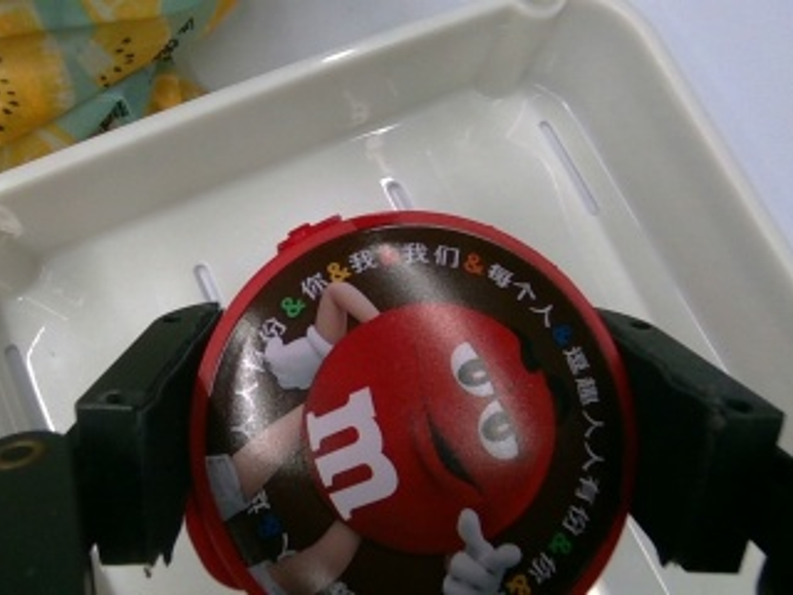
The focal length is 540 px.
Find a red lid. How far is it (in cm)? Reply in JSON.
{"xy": [412, 442], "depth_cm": 7.0}
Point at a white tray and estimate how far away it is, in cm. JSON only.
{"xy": [509, 117], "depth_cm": 17.7}
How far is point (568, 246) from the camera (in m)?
0.17
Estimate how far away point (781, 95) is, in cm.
19.1
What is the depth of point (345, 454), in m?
0.07
